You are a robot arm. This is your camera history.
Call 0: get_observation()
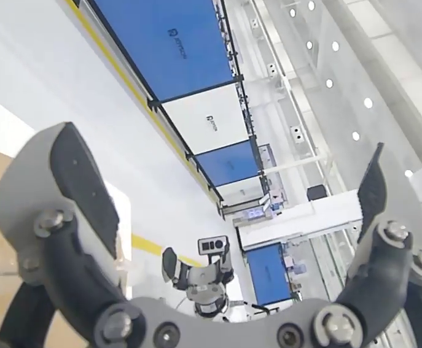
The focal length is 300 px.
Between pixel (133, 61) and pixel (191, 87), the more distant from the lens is pixel (191, 87).
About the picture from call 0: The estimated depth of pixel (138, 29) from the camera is 2.6 metres.
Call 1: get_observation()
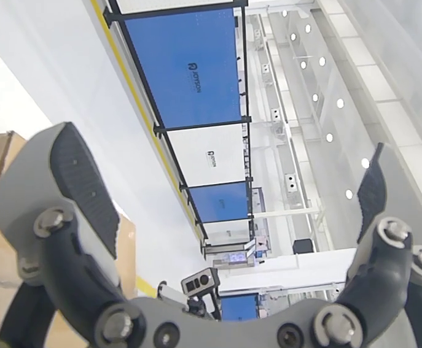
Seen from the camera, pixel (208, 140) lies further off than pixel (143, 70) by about 1.0 metres.
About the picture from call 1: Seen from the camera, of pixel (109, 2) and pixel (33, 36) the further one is pixel (109, 2).
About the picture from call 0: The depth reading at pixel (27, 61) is 1.6 metres.
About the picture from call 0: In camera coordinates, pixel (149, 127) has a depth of 3.4 metres.
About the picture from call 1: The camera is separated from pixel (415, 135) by 5.2 metres.
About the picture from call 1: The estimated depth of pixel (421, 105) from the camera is 5.1 metres.
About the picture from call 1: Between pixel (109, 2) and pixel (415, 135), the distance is 5.6 metres.
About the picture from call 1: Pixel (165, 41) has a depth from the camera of 2.6 metres.
